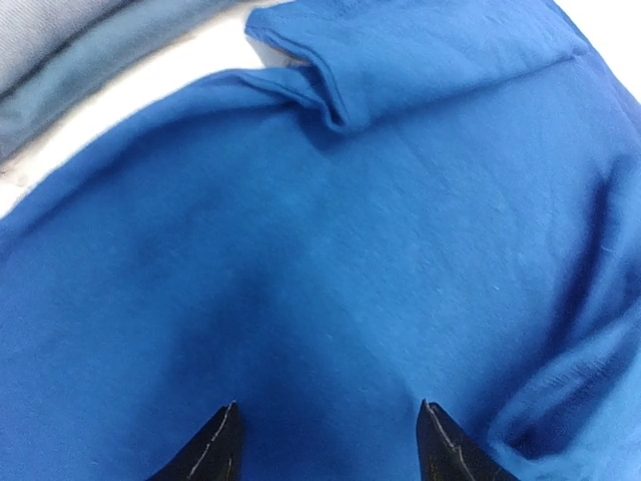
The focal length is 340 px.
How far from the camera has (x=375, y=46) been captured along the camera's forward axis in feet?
0.34

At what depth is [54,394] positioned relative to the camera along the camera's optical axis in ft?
0.27

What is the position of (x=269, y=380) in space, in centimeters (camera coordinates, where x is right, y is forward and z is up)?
(-1.8, 9.9, -4.1)

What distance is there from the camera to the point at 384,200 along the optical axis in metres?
0.11

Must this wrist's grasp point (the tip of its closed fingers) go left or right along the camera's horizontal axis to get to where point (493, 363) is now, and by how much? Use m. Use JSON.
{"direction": "right", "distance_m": 0.062}

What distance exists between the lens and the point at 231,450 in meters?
0.08

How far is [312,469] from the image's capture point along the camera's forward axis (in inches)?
3.80

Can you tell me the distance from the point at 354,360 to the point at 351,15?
0.13 meters

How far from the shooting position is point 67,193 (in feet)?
0.30

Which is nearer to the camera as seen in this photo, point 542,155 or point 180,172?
point 180,172

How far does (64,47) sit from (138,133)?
4.7cm

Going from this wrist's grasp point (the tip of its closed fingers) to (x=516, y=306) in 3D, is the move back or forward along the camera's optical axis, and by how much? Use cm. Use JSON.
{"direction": "forward", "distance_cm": 2.5}

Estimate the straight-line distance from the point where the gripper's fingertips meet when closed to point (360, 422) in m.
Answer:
0.01

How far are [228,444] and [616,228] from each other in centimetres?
19.0

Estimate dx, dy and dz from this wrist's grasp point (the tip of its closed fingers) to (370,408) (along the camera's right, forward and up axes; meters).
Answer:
(0.013, 0.010, 0.000)

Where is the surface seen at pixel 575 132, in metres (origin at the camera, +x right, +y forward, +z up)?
(0.134, 0.141, 0.062)

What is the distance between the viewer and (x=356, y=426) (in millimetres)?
101

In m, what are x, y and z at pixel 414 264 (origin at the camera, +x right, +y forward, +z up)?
(0.030, 0.112, -0.006)

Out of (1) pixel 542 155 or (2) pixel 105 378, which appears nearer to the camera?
(2) pixel 105 378

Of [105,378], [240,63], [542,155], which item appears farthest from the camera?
[542,155]

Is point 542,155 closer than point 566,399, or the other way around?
point 566,399

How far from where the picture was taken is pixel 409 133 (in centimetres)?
11.8

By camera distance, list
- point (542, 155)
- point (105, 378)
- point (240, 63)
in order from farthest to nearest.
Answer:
point (542, 155), point (240, 63), point (105, 378)

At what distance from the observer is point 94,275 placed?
0.09 m

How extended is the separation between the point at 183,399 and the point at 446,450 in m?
0.08

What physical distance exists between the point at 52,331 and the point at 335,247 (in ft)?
0.33

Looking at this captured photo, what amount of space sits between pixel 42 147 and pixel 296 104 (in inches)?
3.94
